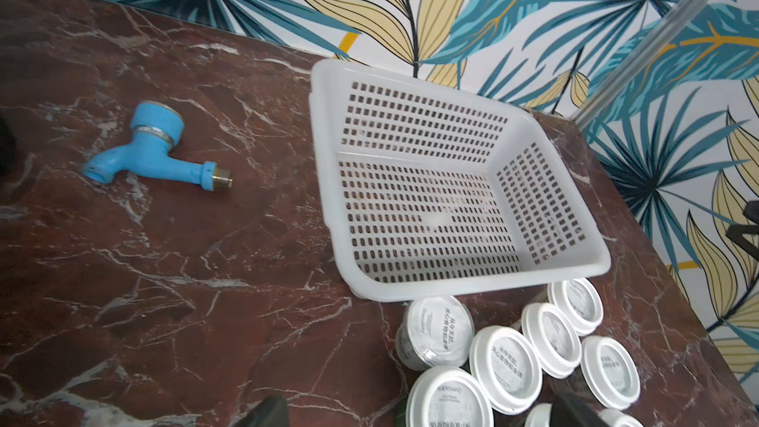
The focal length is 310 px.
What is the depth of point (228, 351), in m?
0.257
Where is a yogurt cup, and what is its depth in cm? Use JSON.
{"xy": [445, 410], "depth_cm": 24.2}
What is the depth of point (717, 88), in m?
0.635
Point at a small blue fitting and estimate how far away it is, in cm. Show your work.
Location: (143, 157)
Edges: (157, 177), (162, 104)
Size in the image = √((162 − 157)² + (177 − 104)²) = 73 px
Real size ≈ 6.9 cm
Depth = focal length × real size ÷ size in the image = 310 × 6.9 ÷ 73 = 29.3 cm
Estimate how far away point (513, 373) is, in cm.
28.7
